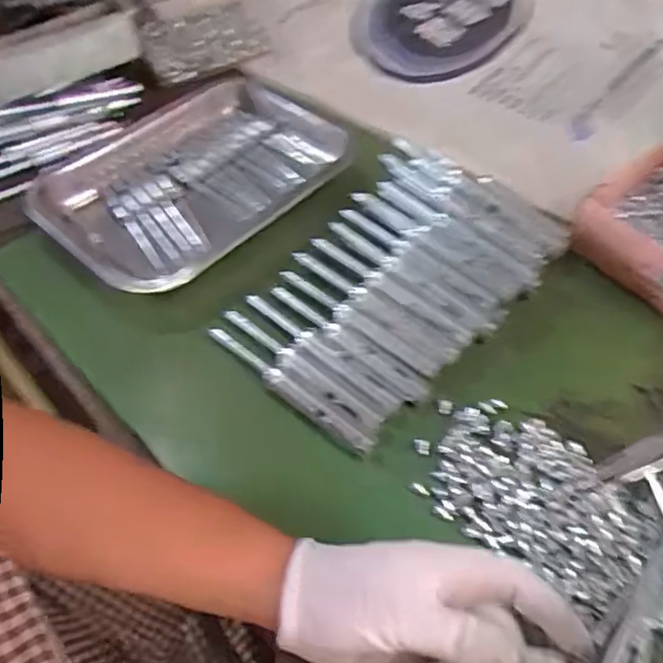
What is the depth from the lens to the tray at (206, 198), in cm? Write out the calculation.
Opposite edges: (79, 261), (328, 118)
Real size across the view ≈ 25.9 cm
Size in the image = √((328 - 79)² + (261 - 118)²) = 287 px
Focal length ≈ 610 px
Depth = focal length × real size / size in the image = 610 × 25.9 / 287 = 55.0 cm
